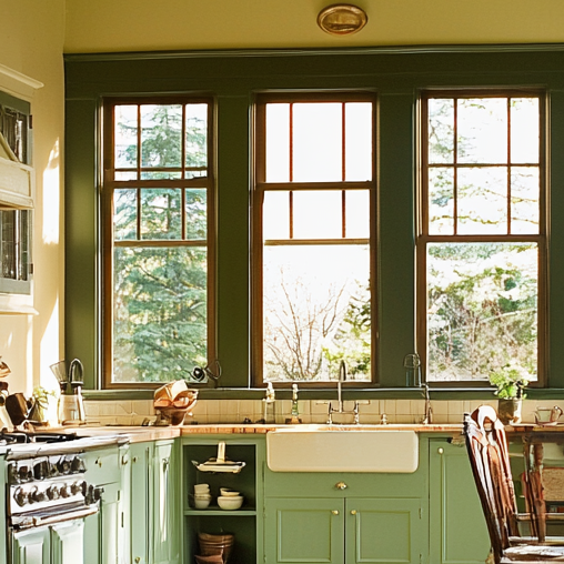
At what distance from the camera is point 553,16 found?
27.7 feet

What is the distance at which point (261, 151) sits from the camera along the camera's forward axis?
8.61 m

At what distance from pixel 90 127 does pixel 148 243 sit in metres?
0.81

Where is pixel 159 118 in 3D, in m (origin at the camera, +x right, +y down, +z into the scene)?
(-0.76, -1.02, 8.74)

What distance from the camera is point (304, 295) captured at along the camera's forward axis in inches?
337

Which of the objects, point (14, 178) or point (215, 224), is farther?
point (215, 224)

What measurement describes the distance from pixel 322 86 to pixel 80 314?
2.05 meters

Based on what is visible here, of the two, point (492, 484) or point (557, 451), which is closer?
point (492, 484)

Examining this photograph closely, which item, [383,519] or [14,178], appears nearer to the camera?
[14,178]

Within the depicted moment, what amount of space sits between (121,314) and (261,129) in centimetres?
144

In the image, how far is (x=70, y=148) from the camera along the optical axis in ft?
28.6

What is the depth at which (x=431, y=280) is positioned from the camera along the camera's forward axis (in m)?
8.48

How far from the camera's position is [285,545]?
25.9ft

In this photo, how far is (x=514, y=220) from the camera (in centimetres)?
842

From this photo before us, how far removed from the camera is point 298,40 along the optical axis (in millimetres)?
8591

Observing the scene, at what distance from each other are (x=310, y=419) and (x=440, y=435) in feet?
3.09

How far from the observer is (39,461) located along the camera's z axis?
237 inches

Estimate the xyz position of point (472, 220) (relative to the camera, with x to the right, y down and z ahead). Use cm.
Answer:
(115, -37, 845)

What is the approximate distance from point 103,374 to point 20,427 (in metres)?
1.41

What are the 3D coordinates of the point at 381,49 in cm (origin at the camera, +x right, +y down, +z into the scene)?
(60, -141, 851)

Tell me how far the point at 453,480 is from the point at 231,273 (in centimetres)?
188
